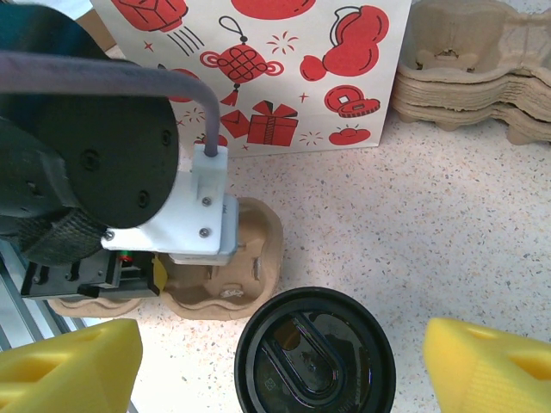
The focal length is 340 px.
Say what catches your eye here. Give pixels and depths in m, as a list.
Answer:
- takeout coffee [314,353]: 0.181 m

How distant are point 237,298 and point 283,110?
0.577ft

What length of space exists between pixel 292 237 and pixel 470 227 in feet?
0.548

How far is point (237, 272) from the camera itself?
0.322 m

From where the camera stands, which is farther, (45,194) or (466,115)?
(466,115)

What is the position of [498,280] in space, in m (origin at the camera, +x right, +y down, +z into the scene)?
(0.193, 0.062, 0.290)

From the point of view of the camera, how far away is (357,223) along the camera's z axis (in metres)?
0.329

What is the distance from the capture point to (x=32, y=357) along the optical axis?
7.0cm

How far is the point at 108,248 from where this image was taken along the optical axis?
19.2 cm

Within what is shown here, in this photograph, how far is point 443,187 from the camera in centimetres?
33.2

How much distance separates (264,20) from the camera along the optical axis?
229 mm

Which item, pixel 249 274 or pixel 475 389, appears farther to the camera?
pixel 249 274

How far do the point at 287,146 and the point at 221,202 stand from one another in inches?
7.09

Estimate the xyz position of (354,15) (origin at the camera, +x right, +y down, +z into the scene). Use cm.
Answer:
(5.2, -13.1, 22.5)

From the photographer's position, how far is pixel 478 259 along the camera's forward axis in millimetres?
300

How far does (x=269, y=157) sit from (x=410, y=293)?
198mm

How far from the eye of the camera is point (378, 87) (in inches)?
11.16

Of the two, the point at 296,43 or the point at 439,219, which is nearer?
the point at 296,43
